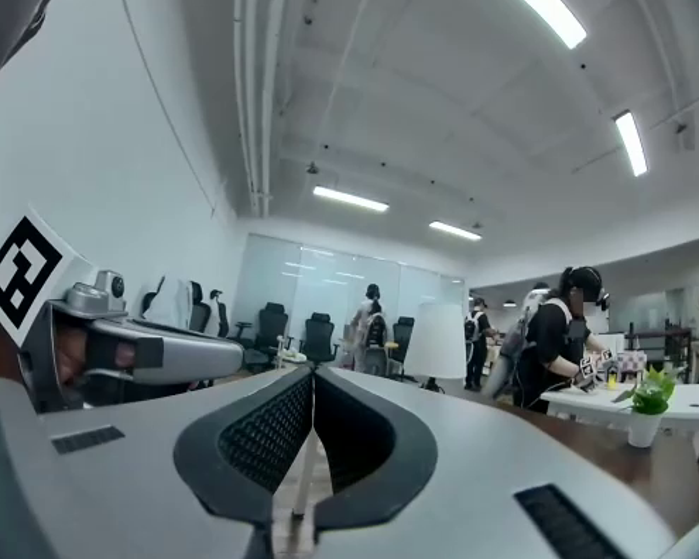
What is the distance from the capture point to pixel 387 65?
5.580ft

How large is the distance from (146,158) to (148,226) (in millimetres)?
481

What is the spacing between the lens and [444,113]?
2.256m

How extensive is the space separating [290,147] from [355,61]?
5.787ft

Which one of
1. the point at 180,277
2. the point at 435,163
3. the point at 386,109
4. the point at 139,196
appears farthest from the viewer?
the point at 435,163

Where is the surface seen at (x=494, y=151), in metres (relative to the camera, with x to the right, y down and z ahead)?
(2.323, -1.899, 2.703)

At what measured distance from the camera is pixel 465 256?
5178 millimetres

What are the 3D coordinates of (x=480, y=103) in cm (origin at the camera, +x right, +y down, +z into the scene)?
(171.7, -210.5, 197.4)

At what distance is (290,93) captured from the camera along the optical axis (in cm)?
200.5

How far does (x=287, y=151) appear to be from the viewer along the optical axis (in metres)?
3.057

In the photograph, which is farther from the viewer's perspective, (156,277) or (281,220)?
(281,220)

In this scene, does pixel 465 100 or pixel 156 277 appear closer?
pixel 156 277

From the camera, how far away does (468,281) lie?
5.141 metres

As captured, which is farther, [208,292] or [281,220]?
[281,220]

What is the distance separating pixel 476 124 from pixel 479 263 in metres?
3.430

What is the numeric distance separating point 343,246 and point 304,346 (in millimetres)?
2039

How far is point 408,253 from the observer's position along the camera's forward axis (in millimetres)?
4662

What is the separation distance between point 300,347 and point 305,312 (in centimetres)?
65.5

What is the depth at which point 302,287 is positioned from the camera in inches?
152.94

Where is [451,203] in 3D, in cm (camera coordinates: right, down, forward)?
(208.9, -148.3, 402.3)

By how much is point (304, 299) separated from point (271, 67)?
3430 mm

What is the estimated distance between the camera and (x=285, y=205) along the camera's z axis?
3.907 meters

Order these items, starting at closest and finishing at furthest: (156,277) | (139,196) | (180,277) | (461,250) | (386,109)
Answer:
(139,196) < (156,277) < (180,277) < (386,109) < (461,250)
